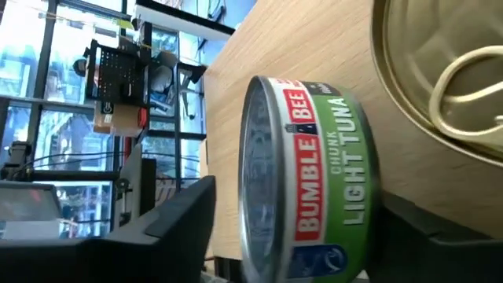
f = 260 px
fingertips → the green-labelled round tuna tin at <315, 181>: 4.0 cm
